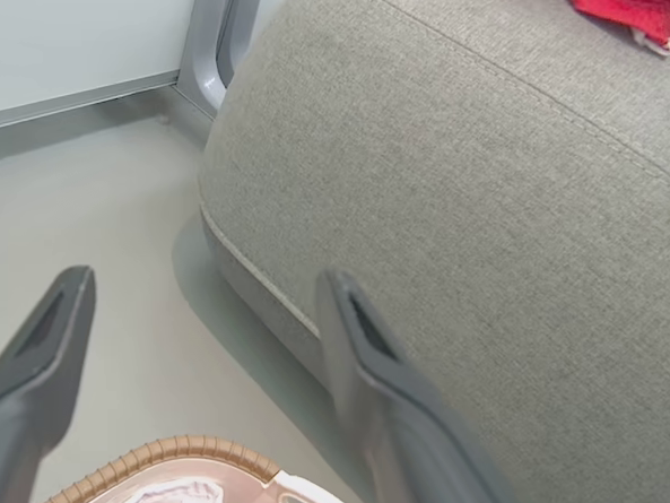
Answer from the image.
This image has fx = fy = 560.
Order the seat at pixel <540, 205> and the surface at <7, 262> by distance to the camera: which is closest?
the seat at pixel <540, 205>
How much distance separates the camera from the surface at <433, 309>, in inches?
13.9 inches
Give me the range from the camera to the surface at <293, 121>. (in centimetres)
36.9 centimetres
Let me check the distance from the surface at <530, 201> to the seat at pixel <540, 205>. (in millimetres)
5 millimetres
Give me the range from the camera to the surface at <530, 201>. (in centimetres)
31.4 centimetres
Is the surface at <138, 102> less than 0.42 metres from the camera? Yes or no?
no
